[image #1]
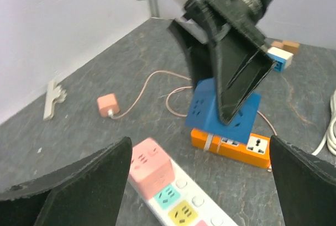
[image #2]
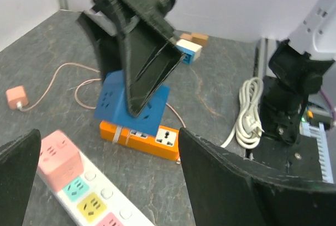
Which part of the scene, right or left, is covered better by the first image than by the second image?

left

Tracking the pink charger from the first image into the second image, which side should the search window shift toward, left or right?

left

